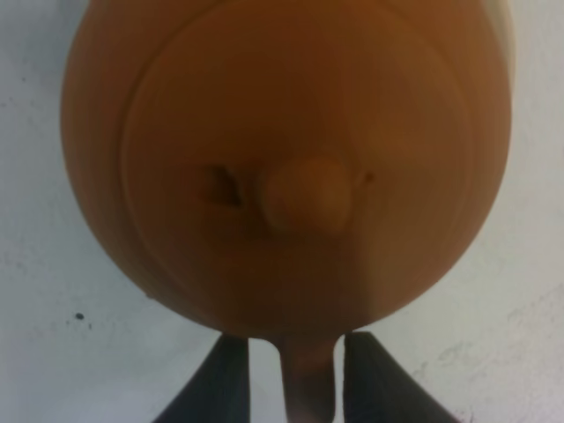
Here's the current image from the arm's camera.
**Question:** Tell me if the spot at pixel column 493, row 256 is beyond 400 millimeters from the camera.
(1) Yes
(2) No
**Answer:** 2

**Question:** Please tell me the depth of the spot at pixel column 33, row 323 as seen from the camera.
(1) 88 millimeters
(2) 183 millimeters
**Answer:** 2

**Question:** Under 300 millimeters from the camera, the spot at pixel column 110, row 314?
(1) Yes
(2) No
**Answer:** 1

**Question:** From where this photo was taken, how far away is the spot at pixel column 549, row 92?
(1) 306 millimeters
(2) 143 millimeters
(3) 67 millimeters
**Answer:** 2

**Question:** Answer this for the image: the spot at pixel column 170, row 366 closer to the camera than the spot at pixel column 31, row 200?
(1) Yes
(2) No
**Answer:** 2

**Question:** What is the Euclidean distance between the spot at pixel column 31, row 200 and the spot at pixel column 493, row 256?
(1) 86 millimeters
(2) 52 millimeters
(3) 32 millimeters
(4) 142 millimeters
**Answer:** 4

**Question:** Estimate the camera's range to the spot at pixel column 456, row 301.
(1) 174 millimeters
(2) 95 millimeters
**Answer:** 1

